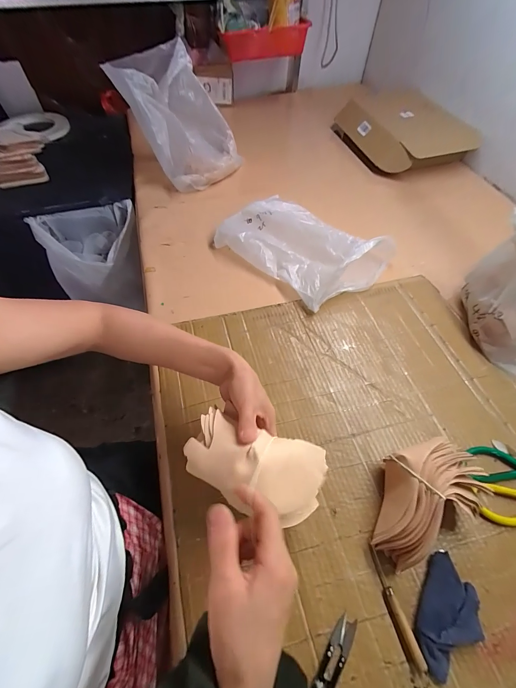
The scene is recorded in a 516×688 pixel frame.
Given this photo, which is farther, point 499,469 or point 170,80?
point 170,80

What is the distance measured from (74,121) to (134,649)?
1.51 metres

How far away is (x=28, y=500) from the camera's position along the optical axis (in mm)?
210

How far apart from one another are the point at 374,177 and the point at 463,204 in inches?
11.88

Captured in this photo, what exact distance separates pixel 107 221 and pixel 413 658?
1.06 meters

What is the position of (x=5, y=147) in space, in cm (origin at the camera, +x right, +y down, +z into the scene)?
(-68.7, -53.4, 80.9)

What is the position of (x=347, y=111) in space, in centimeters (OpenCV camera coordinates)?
(32.9, -85.3, 109.3)

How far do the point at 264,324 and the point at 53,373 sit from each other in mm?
1094

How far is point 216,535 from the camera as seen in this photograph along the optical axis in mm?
239

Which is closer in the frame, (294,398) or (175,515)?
(175,515)

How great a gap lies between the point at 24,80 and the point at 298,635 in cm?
174.4

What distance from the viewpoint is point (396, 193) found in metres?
0.91

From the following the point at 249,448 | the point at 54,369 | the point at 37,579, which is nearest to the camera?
the point at 37,579

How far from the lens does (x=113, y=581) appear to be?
308 mm

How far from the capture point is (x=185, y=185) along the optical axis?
0.84 m

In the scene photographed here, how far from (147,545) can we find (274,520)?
8.88 inches

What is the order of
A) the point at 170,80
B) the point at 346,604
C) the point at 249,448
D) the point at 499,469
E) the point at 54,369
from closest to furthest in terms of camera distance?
the point at 249,448
the point at 346,604
the point at 499,469
the point at 170,80
the point at 54,369

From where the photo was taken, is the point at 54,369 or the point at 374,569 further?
the point at 54,369

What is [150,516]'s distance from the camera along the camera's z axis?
405 millimetres

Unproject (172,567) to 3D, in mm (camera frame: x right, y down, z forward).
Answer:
(-107, 280, 374)

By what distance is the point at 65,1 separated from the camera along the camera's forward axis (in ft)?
3.04

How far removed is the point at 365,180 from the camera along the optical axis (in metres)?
0.98

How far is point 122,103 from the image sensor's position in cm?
117.4
